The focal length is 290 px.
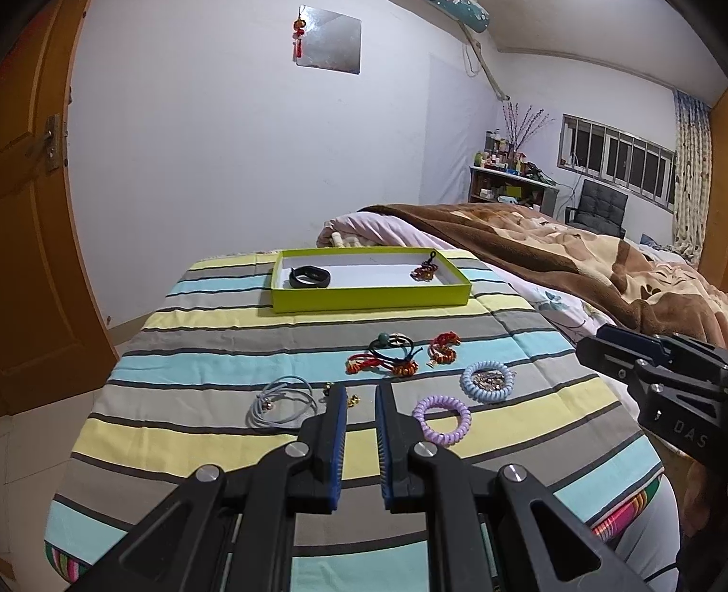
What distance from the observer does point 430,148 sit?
1.897m

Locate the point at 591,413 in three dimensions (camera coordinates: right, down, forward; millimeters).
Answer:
(247, 120, 224)

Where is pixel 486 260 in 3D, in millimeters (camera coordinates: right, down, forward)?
(326, -97, 732)

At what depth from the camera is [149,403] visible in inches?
8.35

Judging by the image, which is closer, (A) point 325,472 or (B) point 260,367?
(A) point 325,472

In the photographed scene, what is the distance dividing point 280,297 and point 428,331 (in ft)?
0.618

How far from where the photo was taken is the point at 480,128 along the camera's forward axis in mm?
2185

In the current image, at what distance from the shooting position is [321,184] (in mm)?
1479

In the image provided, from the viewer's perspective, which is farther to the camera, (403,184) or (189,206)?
(403,184)

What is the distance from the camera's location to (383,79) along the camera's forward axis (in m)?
1.405

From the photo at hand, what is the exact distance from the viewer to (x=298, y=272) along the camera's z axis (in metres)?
0.453

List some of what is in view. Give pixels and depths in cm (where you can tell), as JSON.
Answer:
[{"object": "purple coil ring", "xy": [442, 419]}, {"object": "red beaded bracelet", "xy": [424, 271]}, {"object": "lime-green box", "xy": [373, 301], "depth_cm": 38.4}, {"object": "grey cord bracelet", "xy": [280, 407]}, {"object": "striped cloth", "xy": [211, 446], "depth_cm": 18.7}, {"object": "black band", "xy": [310, 276]}]

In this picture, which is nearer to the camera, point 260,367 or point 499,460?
point 499,460

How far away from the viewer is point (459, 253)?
602 mm

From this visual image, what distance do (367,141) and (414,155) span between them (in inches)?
17.01

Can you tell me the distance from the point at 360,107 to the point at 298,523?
1.755m

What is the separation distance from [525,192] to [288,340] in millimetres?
2583

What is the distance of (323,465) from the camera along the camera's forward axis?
0.228 feet
